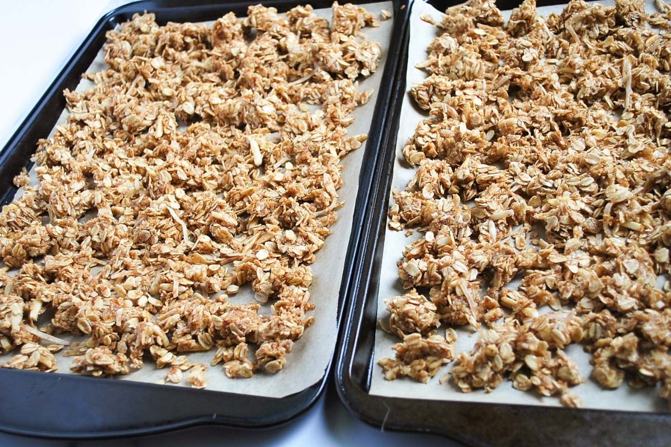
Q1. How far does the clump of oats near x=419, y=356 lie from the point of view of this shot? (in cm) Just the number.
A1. 55.7

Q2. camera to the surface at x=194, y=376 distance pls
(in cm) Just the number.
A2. 57.3

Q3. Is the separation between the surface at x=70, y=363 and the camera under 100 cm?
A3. Yes

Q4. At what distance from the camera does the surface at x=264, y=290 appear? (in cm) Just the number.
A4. 61.1

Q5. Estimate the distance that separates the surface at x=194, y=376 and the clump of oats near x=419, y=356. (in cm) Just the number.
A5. 14.3

